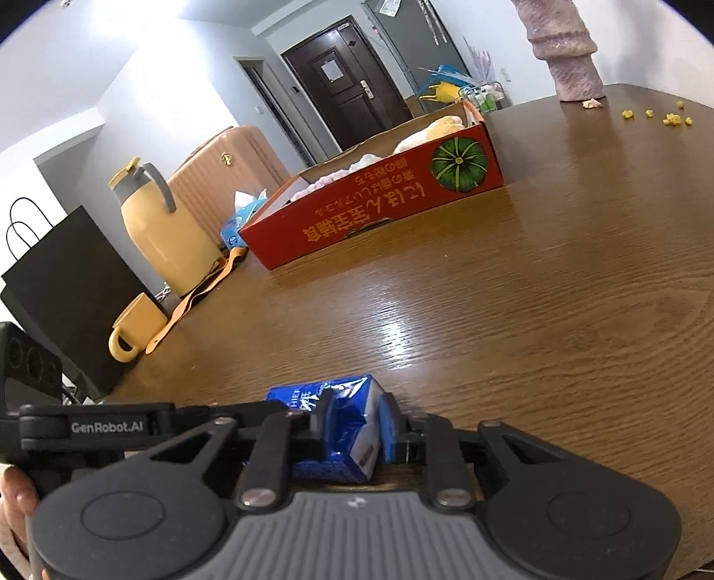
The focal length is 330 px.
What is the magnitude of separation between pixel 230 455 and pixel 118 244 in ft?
15.100

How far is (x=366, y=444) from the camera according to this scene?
0.418ft

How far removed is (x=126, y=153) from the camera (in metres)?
2.566

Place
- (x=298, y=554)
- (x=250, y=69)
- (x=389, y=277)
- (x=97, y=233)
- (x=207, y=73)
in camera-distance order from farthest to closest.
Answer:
1. (x=250, y=69)
2. (x=207, y=73)
3. (x=97, y=233)
4. (x=389, y=277)
5. (x=298, y=554)

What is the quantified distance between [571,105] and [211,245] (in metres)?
0.773

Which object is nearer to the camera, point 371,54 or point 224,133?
point 224,133

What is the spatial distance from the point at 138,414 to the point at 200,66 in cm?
328.3

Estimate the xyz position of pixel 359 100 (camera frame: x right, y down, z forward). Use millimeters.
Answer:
(1, -3156, 3957)

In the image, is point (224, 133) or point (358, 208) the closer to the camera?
point (358, 208)

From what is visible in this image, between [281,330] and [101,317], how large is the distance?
48.8 cm

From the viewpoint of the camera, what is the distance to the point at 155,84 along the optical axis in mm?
2085

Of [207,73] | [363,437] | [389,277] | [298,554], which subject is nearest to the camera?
[298,554]

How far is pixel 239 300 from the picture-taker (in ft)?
1.406

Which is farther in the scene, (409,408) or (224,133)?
(224,133)

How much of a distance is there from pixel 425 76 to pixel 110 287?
2.990 metres

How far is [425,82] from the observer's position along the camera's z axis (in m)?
2.364

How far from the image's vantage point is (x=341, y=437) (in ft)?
0.405

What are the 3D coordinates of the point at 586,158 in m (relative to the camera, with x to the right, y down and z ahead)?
(0.243, -0.176, 0.261)

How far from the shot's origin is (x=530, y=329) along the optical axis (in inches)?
6.45

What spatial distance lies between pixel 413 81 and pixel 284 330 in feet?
10.059

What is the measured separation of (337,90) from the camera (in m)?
3.888

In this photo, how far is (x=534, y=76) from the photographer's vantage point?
0.993 m

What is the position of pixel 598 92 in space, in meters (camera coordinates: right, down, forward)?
(0.447, -0.430, 0.380)
